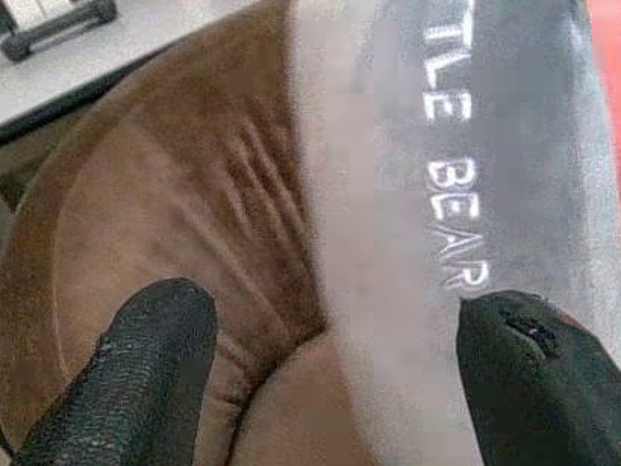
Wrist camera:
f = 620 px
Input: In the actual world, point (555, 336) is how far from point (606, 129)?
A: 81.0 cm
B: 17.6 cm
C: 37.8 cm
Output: B
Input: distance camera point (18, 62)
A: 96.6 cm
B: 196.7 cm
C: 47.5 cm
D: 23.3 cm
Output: A
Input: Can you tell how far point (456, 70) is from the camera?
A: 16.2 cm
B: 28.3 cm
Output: B
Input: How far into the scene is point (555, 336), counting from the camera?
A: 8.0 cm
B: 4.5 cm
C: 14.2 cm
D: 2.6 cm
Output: A
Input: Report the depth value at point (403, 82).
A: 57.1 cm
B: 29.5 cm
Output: B
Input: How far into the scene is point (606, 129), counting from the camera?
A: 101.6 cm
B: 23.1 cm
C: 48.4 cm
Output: B
